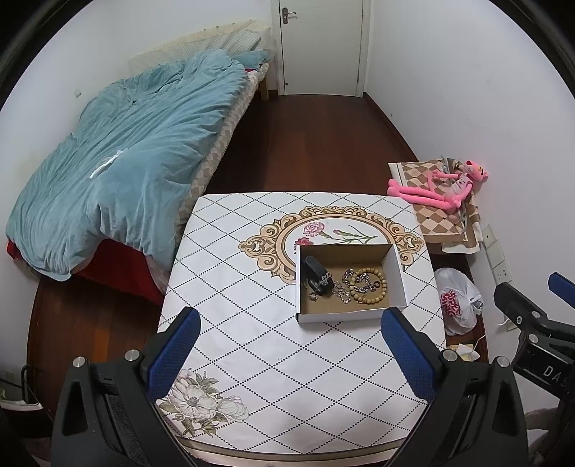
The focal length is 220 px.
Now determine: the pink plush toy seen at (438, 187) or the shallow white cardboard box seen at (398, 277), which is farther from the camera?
the pink plush toy
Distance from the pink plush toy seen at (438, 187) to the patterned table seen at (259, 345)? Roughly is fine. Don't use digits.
forty inches
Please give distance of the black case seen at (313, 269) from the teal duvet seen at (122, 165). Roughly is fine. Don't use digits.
twenty inches
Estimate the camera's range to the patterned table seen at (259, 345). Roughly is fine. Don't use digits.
fourteen inches
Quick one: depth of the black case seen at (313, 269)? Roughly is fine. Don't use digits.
fifteen inches
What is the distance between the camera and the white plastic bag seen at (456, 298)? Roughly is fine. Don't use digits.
twenty-four inches
